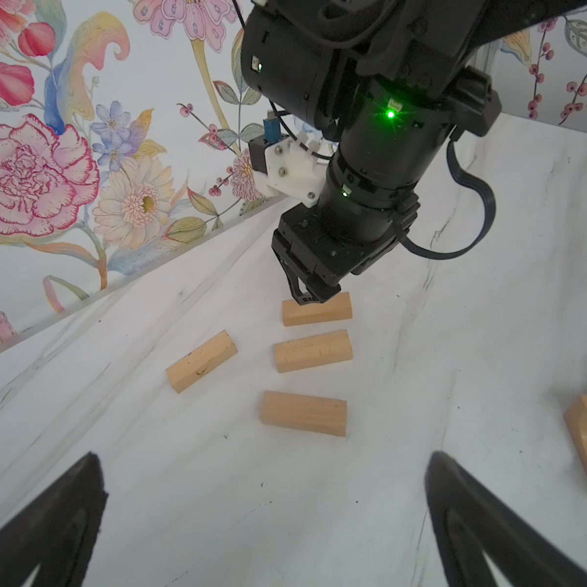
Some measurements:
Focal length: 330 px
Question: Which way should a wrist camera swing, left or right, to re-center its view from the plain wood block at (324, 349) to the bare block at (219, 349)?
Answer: left

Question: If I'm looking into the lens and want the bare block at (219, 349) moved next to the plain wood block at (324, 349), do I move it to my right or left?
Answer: left

